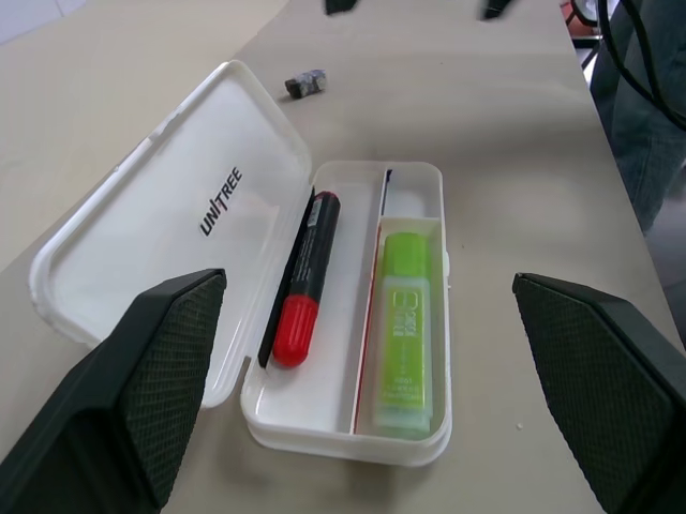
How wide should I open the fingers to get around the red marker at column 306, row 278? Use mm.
It's about 17 mm across.
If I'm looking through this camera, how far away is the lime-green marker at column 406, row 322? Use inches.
Roughly 7.8 in.
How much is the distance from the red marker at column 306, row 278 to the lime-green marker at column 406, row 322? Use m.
It's about 0.056 m.
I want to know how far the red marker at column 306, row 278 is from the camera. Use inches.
It's roughly 8.6 in from the lens.
